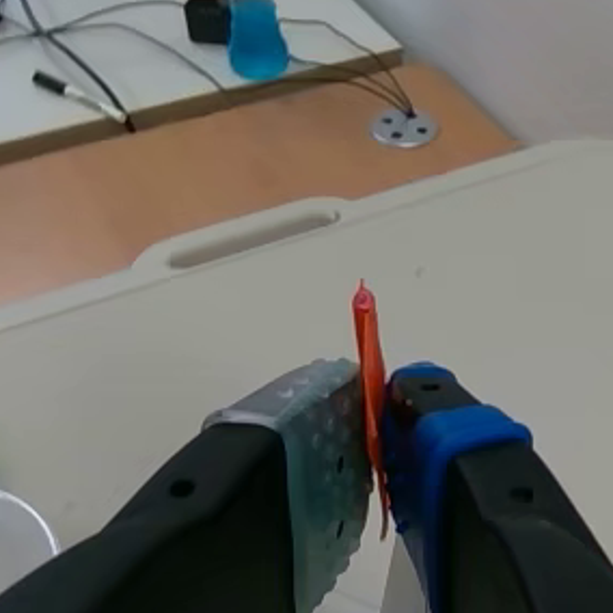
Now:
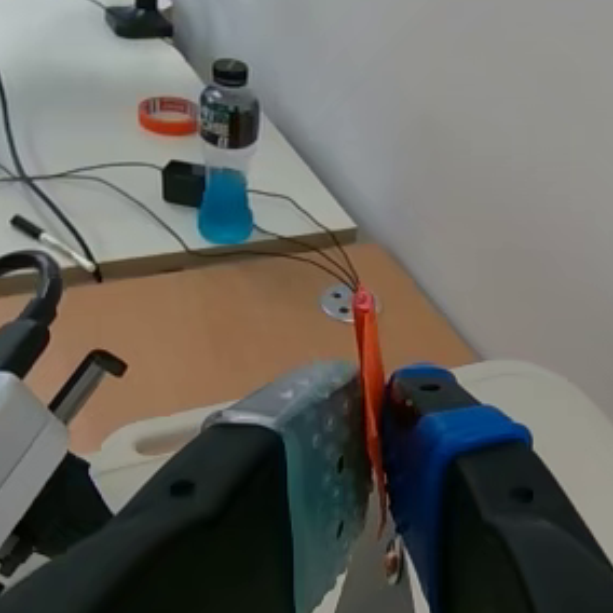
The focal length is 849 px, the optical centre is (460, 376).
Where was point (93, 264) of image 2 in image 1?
[124, 114]
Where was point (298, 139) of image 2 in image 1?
out of view
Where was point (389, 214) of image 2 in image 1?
[435, 30]
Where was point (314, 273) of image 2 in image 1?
[361, 98]
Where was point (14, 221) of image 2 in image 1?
[35, 78]
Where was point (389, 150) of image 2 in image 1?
out of view
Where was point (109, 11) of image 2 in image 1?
out of view
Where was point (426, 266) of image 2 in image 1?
[481, 78]
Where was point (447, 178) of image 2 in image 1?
out of view
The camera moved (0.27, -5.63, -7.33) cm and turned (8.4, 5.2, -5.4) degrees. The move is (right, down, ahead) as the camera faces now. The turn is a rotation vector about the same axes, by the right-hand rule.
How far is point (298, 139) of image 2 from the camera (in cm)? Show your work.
In image 1: out of view, so can't triangulate
Estimated depth ≈ 128.6 cm
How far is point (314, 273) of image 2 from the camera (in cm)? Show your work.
In image 1: (361, 98)
Lens distortion: small
Without the rotation = (361, 98) rotated by (-8.4, -5.2, 5.4) degrees = (307, 216)
Shift in y = 216 - 273 = -57 px
Pixels from centre = 216 - 376 = -160 px
Depth = (focal length × move down - pixels from centre × move ahead) / shift = (849 × (-5.63) - (-160) × (-7.33)) / (-57) = (-4779.87 - 1172.8) / (-57) = -5952.67 / (-57) = 104.4 cm
